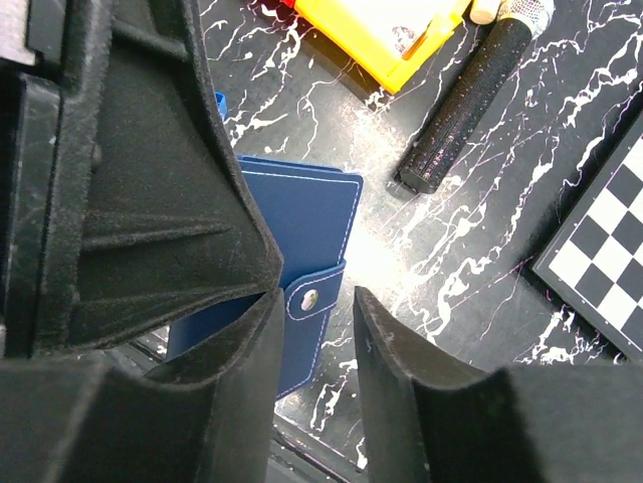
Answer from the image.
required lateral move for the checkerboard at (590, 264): right
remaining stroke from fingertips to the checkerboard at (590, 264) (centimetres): 16.7
